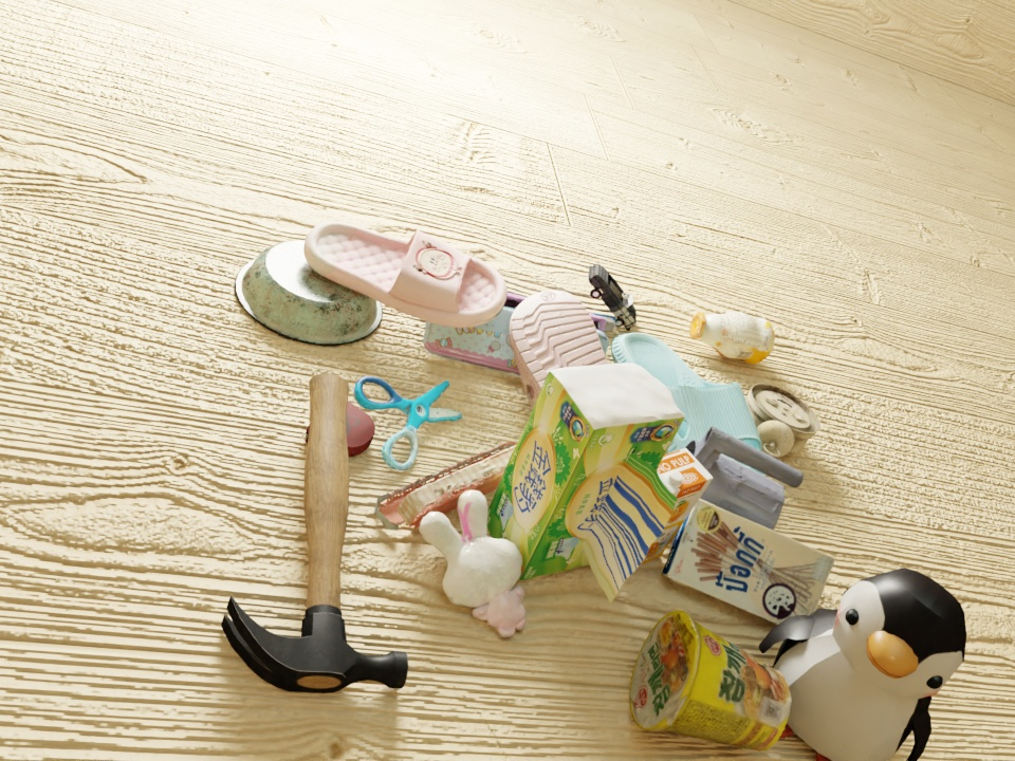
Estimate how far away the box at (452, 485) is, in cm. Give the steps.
Edge pixels: (374, 511), (514, 448)
Physical size across the line of sight ≈ 14.2 cm
Size in the image = sqrt((514 - 374)^2 + (511 - 448)^2) = 154 px
Focal length ≈ 970 px
Depth = focal length * physical size / size in the image = 970 * 14.2 / 154 = 89.4 cm
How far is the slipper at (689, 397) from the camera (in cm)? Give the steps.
Edge pixels: (613, 339), (759, 448)
Physical size across the line of sight ≈ 21.0 cm
Size in the image = sqrt((759 - 613)^2 + (448 - 339)^2) = 182 px
Depth = focal length * physical size / size in the image = 970 * 21.0 / 182 = 111.9 cm
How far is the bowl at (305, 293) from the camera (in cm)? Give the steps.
Edge pixels: (261, 251), (366, 337)
Physical size across the line of sight ≈ 14.5 cm
Size in the image = sqrt((366 - 261)^2 + (337 - 251)^2) = 136 px
Depth = focal length * physical size / size in the image = 970 * 14.5 / 136 = 103.4 cm
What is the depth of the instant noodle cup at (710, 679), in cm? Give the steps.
Edge pixels: (632, 669), (791, 699)
Physical size across the line of sight ≈ 13.3 cm
Size in the image = sqrt((791 - 632)^2 + (699 - 669)^2) = 162 px
Depth = focal length * physical size / size in the image = 970 * 13.3 / 162 = 79.6 cm
